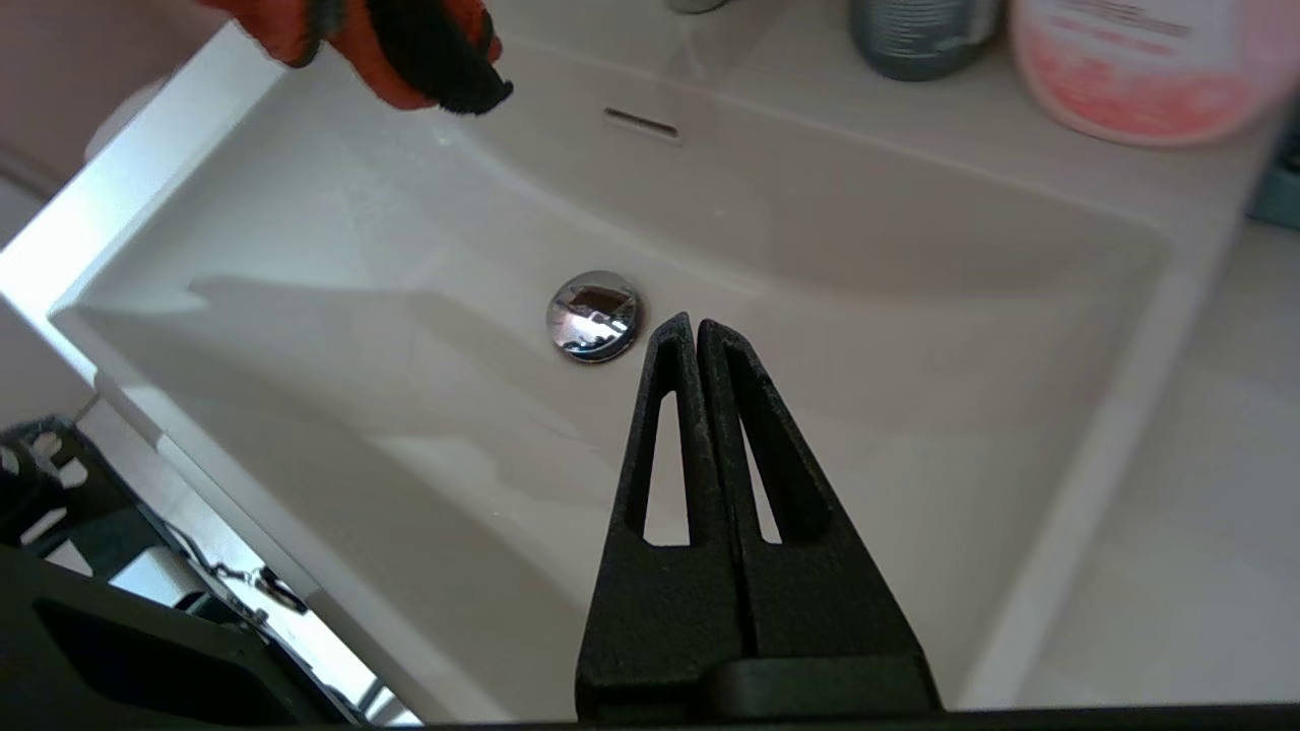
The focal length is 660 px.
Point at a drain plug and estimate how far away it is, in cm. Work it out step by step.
Position in the image: (593, 318)
Endpoints: (565, 352), (626, 279)
Size in pixels = √((626 - 565)² + (352 - 279)²) = 95 px
Actual size ≈ 7.0 cm
Depth = focal length · actual size / size in pixels = 660 · 7.0 / 95 = 48.6 cm
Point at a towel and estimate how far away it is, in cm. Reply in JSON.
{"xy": [417, 44], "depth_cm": 21.3}
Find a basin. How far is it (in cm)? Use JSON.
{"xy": [309, 311], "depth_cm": 53.3}
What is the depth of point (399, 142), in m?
0.566
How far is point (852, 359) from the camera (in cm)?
38.6
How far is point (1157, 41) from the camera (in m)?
0.227
